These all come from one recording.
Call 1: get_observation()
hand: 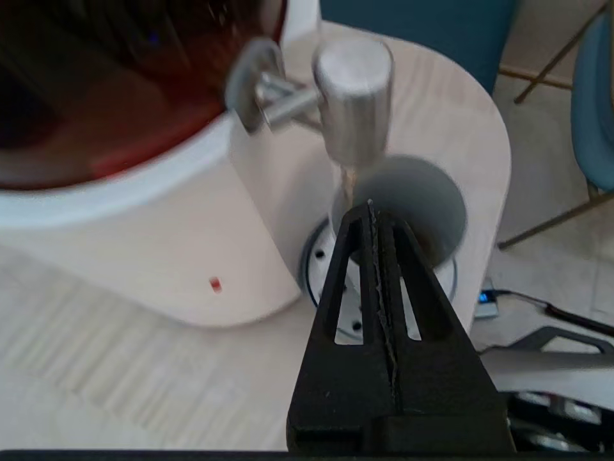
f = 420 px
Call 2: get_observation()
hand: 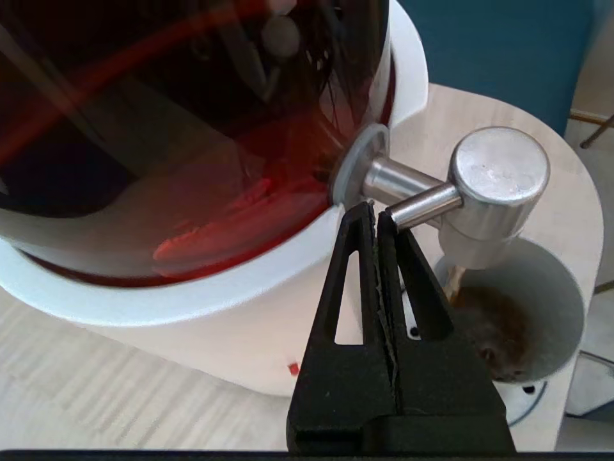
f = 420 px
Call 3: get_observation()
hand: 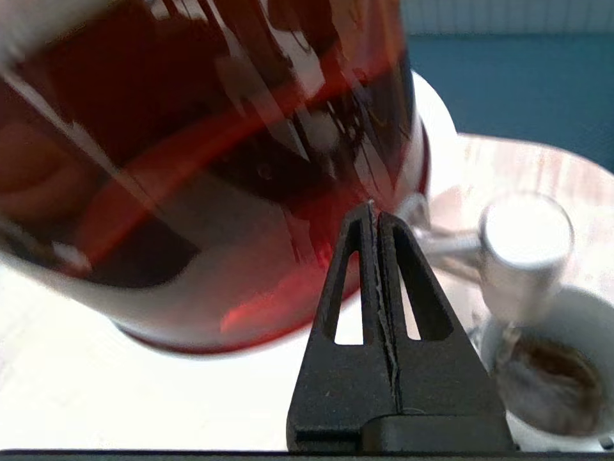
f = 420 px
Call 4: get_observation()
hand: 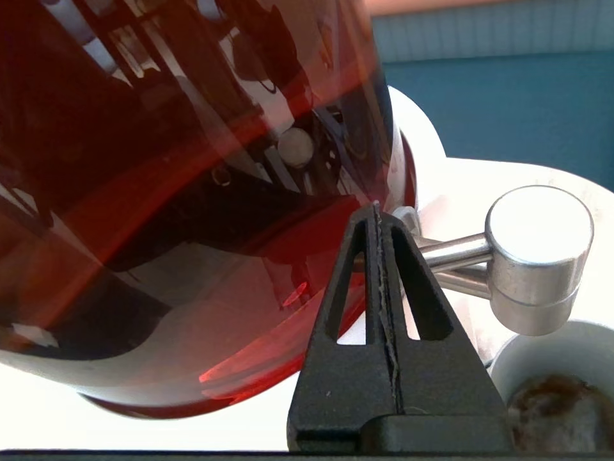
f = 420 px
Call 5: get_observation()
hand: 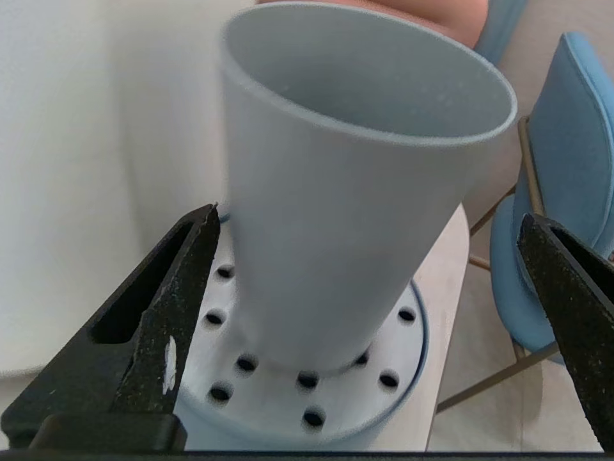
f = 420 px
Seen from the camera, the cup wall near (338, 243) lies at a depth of 10.9 cm.
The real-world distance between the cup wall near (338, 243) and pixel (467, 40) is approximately 95.1 cm.
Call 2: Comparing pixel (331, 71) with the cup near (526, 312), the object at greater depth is the cup near (526, 312).
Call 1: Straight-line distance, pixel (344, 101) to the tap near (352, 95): 0.4 cm.
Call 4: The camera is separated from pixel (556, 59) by 97.1 cm.
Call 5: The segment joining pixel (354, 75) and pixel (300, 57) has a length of 2.0 cm.
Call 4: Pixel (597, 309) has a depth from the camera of 33.0 cm.
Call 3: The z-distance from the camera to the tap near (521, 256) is 11.2 cm.
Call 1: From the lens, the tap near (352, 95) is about 12.7 cm away.
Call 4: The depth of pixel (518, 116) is 90.7 cm.
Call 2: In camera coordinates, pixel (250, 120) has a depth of 11.2 cm.
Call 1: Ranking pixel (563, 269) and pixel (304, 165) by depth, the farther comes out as pixel (563, 269).
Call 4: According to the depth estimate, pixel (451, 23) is 103.2 cm from the camera.
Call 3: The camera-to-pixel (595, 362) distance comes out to 22.1 cm.
